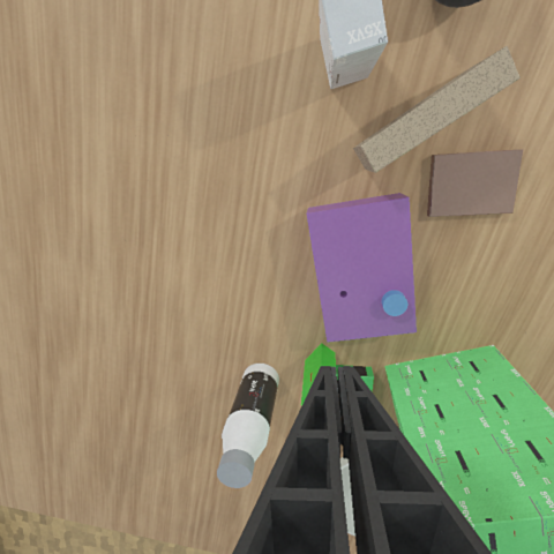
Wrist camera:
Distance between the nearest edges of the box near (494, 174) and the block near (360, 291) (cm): 2
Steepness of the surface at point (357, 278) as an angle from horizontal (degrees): 0
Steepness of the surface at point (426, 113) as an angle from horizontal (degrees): 0
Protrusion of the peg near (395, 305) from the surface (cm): 1
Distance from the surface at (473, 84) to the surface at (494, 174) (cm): 10
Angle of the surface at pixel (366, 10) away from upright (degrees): 90
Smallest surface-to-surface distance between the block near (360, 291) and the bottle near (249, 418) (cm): 9
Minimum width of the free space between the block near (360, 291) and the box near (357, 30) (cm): 10
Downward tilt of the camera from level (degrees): 68
